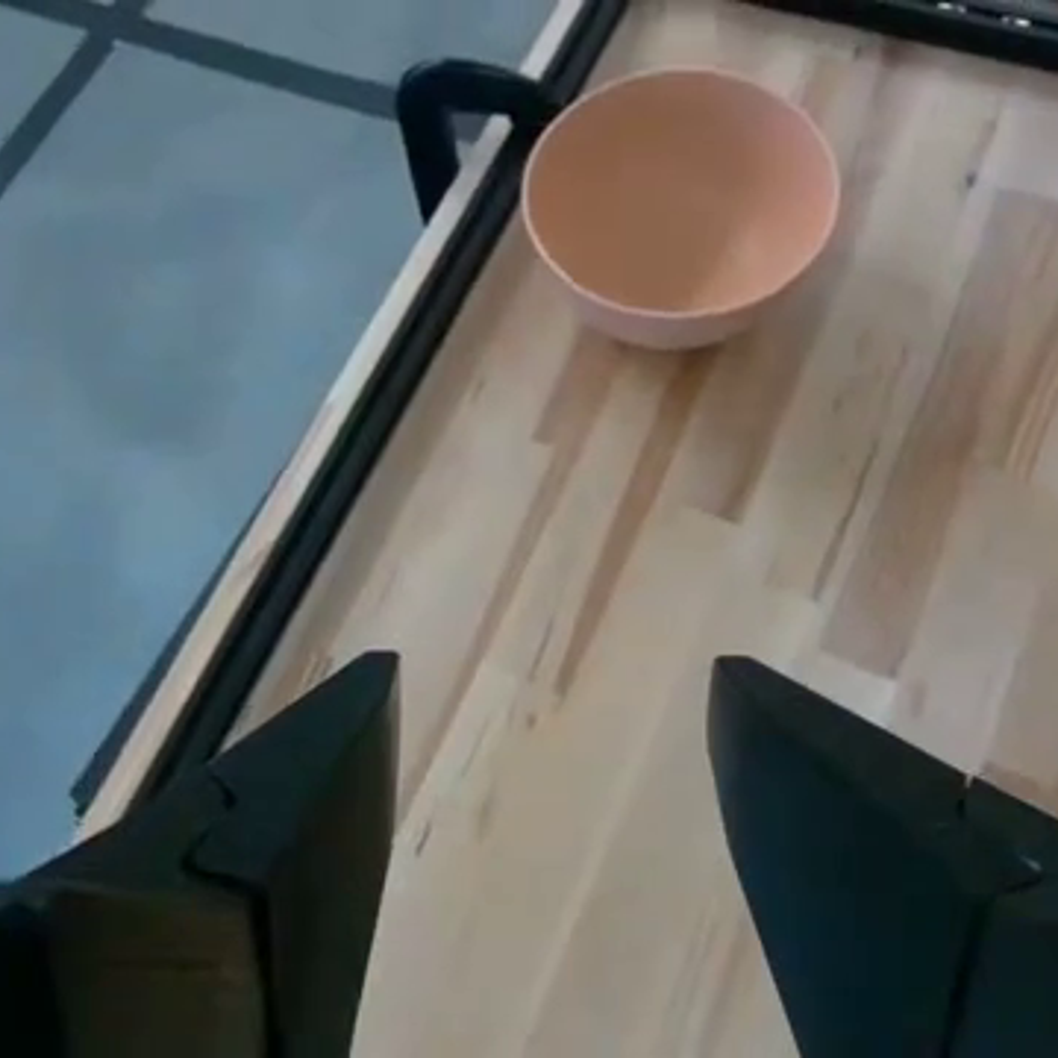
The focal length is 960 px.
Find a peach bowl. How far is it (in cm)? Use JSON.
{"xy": [686, 166], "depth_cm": 50.1}
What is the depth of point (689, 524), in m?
0.47
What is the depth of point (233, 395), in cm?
154.1
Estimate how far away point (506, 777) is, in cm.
43.7
